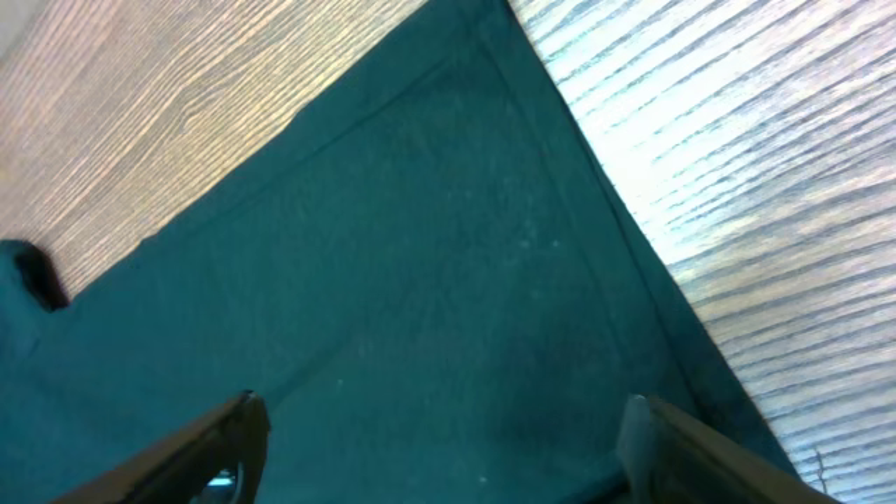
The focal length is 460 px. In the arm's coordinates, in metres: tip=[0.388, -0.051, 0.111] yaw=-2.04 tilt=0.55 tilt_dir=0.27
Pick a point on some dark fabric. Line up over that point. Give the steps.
Dark fabric: at (409, 279)
Where the gripper would land: (546, 318)
Gap right in the picture: about -0.070 m
Gap up in the picture: about 0.015 m
Picture right, in the arm's axes = (cos(yaw), sin(yaw)) = (cos(-2.04), sin(-2.04)) = (-0.452, -0.892)
Picture up, in the arm's axes = (-sin(yaw), cos(yaw)) = (0.892, -0.452)
Move = gap right * picture right + gap up * picture up = -0.070 * (-0.452, -0.892) + 0.015 * (0.892, -0.452) = (0.045, 0.056) m
Target = tip + move = (0.388, -0.051) + (0.045, 0.056) = (0.433, 0.005) m
Distance to move = sqrt(0.045^2 + 0.056^2) = 0.072 m
Already lined up (within 0.02 m)? 0.072 >= 0.02, so no
